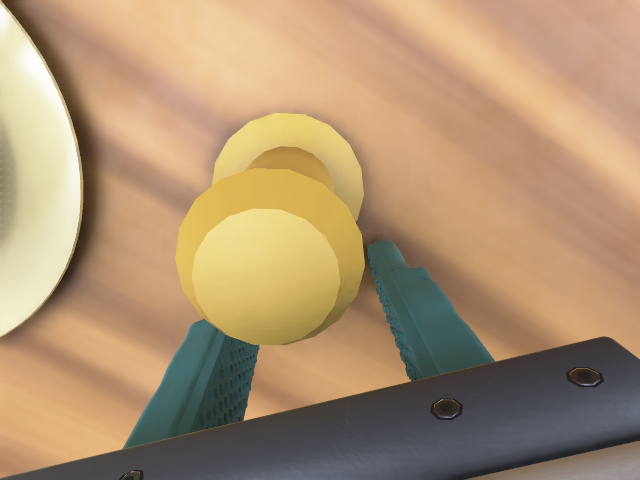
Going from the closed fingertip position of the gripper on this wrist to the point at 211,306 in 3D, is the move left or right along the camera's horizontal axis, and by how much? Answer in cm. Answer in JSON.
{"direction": "left", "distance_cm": 1.8}

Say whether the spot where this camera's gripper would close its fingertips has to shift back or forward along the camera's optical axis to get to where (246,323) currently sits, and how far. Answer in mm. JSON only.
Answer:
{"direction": "back", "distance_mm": 102}

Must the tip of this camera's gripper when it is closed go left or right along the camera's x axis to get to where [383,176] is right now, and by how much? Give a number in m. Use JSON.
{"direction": "right", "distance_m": 0.029}

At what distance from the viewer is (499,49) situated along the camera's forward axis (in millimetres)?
164

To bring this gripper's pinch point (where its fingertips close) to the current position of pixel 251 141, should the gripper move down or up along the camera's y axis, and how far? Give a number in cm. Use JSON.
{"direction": "up", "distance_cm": 5.6}

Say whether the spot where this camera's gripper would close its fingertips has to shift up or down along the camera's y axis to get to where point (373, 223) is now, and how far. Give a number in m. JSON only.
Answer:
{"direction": "up", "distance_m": 0.026}

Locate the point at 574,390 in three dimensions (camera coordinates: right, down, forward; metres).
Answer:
(0.036, 0.022, 0.061)

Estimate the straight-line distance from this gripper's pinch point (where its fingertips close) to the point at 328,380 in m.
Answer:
0.052

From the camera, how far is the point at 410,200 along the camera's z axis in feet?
0.590

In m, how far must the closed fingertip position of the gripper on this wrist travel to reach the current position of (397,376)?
0.064

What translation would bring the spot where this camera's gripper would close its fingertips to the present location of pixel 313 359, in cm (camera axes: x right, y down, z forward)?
(-0.1, 3.7, 1.6)

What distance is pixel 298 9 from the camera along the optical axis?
158 millimetres

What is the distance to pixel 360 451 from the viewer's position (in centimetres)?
6.1

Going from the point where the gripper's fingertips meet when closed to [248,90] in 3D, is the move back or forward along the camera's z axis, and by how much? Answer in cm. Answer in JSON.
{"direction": "back", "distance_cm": 1.9}

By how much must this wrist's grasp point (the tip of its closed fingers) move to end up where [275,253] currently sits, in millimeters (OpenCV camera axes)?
(-6, -17, -107)

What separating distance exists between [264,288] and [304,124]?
3.88 inches

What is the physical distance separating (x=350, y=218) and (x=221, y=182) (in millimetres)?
27

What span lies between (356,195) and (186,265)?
0.320 ft

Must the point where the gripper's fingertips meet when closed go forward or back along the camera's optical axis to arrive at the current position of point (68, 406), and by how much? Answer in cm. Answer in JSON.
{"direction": "forward", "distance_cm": 2.0}

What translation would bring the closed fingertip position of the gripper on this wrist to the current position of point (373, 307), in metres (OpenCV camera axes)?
(0.027, 0.011, 0.009)
